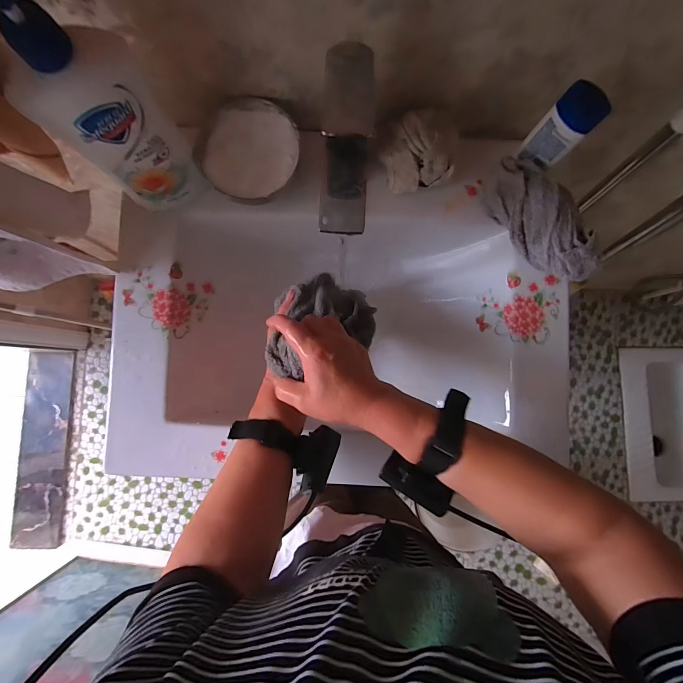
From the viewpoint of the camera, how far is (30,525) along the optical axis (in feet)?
3.90

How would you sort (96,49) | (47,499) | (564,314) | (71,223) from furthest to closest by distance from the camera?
(47,499), (564,314), (71,223), (96,49)

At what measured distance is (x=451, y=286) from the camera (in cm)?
51.3

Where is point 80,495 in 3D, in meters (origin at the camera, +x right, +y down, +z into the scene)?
(-0.909, 0.538, 1.209)

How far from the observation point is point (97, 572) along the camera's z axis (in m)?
1.10

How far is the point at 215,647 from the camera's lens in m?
0.20

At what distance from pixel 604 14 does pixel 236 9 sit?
0.33m

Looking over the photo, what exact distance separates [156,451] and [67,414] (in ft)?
3.56

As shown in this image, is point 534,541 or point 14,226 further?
point 14,226

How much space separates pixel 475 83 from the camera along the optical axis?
39.0cm

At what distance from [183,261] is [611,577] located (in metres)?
0.53

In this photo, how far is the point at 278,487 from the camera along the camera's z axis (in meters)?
0.35

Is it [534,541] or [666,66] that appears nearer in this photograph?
[534,541]

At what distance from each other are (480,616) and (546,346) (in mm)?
349

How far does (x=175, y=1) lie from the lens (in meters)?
0.31

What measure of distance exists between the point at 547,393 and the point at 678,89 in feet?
1.21

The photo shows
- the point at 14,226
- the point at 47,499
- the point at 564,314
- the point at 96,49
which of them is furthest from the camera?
the point at 47,499

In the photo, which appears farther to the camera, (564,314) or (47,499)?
(47,499)

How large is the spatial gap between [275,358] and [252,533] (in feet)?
0.54

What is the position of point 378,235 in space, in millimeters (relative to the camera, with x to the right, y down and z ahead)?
(58, -163, 536)

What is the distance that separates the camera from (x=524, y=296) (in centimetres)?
45.8

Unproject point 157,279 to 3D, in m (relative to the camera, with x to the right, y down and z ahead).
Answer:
(-0.243, -0.082, 0.460)

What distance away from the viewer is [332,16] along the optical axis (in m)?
0.32
